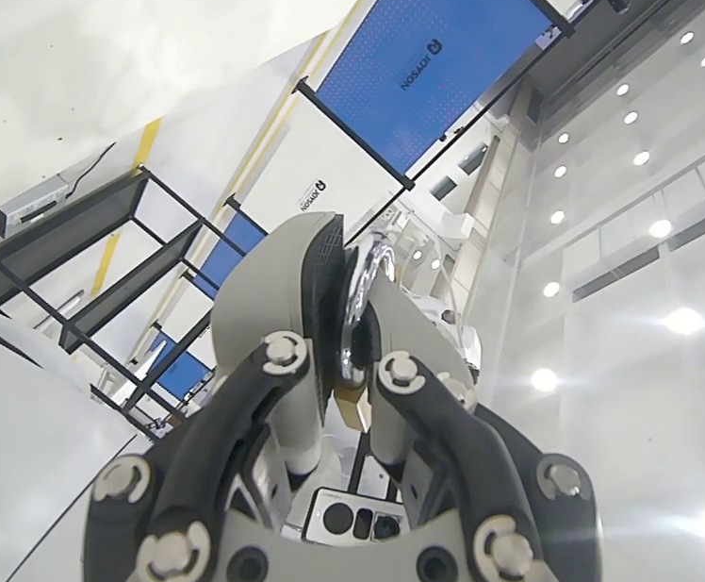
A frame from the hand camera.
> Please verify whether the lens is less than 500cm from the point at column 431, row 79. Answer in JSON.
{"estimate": true}
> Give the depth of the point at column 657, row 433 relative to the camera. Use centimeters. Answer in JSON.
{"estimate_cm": 726}
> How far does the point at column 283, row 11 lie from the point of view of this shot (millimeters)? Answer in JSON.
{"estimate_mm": 403}
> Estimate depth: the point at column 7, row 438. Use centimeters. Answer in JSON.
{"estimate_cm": 39}
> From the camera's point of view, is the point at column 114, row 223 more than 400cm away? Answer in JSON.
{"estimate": false}
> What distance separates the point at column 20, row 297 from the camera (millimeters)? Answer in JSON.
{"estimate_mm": 2020}
